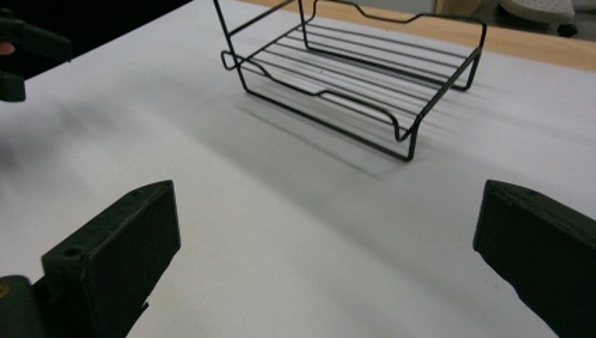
(1) Find the depth of point (214, 93).
Solution: 13.8 inches
(2) How far are point (274, 211) and point (336, 182) from each other?
Solution: 2.1 inches
(3) Seen from the camera, which is farther off, point (232, 51) or point (336, 182)?
Solution: Point (232, 51)
(4) Work out how far point (241, 282) is from point (551, 300).
Solution: 6.3 inches
(5) So how far away from us is point (551, 300) in this picture?
Solution: 2.7 inches
(6) Which object, point (300, 124) or point (241, 282), has more distance to the camera?
Solution: Point (300, 124)
(7) For this image, determine the depth of point (274, 211).
Solution: 8.9 inches
(8) Estimate the true distance between point (300, 124) and point (214, 93).
Solution: 4.9 inches
